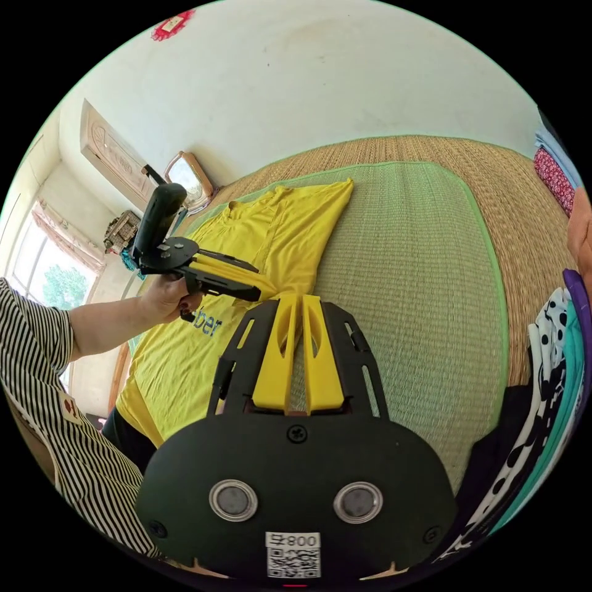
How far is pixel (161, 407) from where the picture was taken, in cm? 26.9
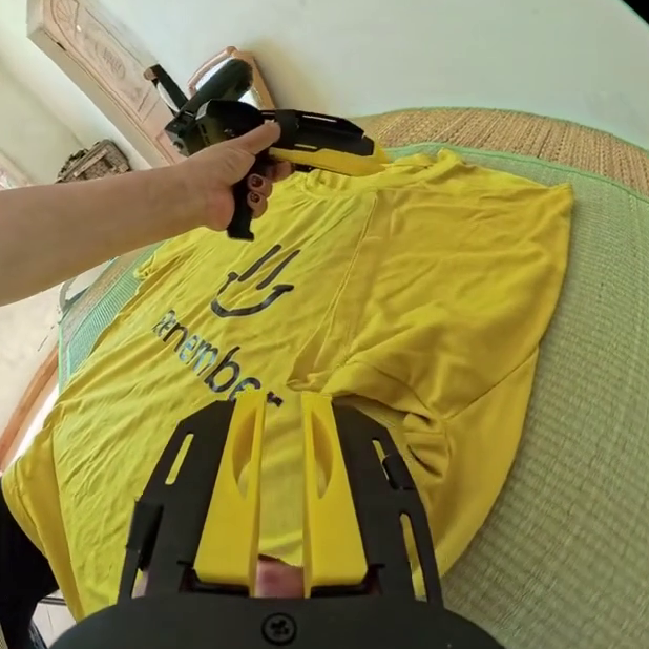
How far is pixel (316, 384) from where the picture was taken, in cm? 22.6
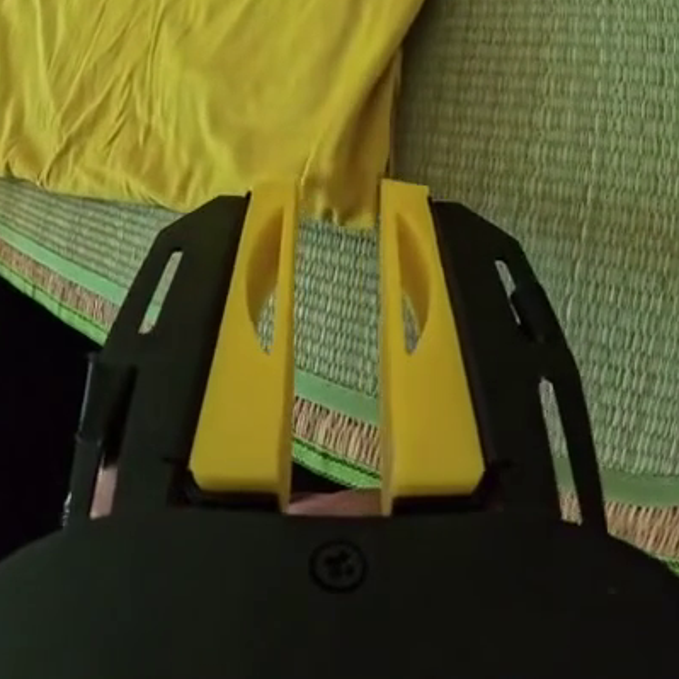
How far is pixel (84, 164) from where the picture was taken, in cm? 33.3
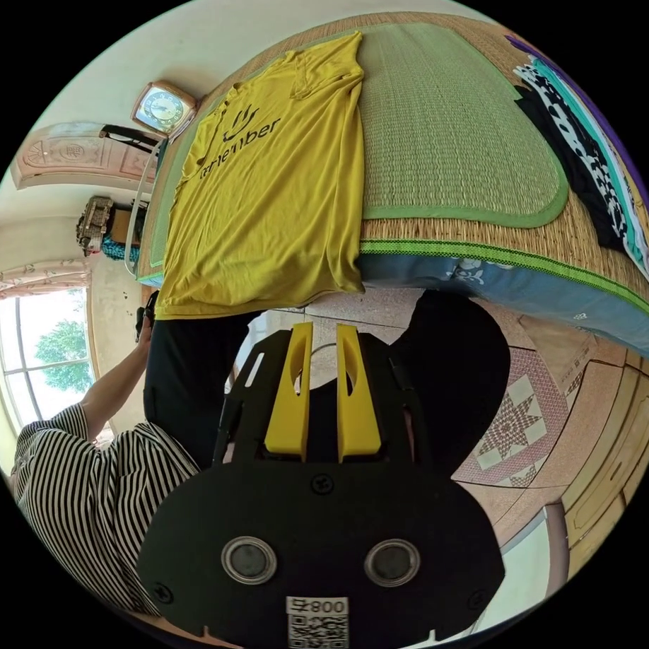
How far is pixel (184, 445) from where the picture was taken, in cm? 23.2
